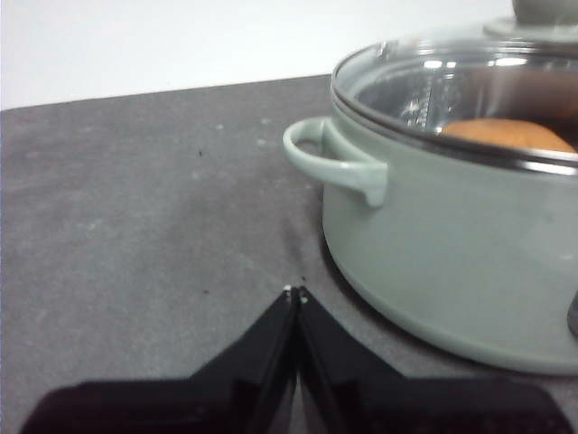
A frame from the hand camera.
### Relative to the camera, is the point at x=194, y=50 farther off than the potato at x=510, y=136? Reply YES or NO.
YES.

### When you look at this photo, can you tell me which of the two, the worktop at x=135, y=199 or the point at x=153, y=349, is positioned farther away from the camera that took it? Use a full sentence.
Between the worktop at x=135, y=199 and the point at x=153, y=349, the more distant from the lens is the worktop at x=135, y=199.

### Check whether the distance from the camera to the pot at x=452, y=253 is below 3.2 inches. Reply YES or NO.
NO.

